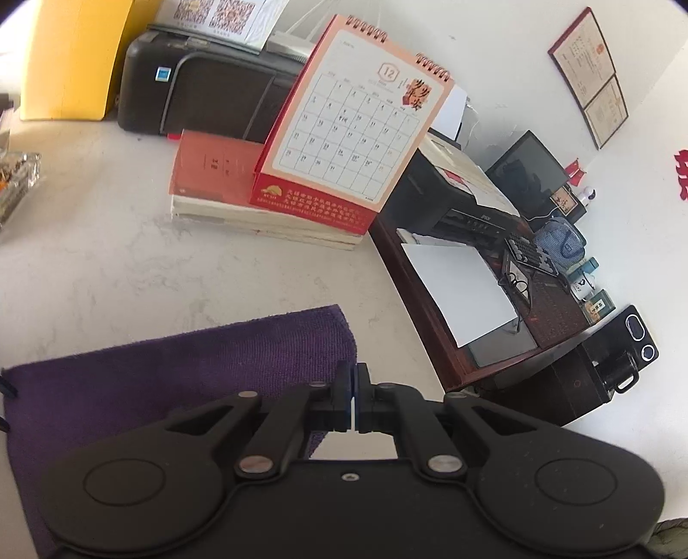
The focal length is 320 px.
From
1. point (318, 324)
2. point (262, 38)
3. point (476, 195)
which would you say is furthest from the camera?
point (476, 195)

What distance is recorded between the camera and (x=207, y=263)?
1.058ft

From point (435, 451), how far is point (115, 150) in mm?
518

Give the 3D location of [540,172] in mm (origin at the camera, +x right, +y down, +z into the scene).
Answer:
(757, -497, 1054)

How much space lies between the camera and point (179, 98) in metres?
0.35

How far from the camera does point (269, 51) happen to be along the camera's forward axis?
1.395ft

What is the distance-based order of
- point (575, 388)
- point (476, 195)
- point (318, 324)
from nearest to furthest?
1. point (318, 324)
2. point (476, 195)
3. point (575, 388)

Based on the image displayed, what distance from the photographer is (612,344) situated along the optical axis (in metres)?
1.16

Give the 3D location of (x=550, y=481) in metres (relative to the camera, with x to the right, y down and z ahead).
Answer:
(0.037, 0.035, 0.044)

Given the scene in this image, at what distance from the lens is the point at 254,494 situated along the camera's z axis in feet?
0.15

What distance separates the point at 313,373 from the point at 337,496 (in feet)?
0.36

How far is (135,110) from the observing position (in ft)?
1.10

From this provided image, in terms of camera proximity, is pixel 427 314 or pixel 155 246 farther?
pixel 427 314

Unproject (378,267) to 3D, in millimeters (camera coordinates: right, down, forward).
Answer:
(41, -43, 479)

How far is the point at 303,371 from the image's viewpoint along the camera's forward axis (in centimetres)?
15.8

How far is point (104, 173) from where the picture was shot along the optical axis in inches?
12.08

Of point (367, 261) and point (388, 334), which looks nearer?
point (388, 334)

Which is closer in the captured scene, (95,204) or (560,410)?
(95,204)

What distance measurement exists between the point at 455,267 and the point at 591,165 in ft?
4.71

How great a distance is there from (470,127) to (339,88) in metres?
0.72

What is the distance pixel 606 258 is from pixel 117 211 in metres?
1.87

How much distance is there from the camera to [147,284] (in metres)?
0.27

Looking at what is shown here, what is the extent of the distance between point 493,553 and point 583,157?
1871 mm
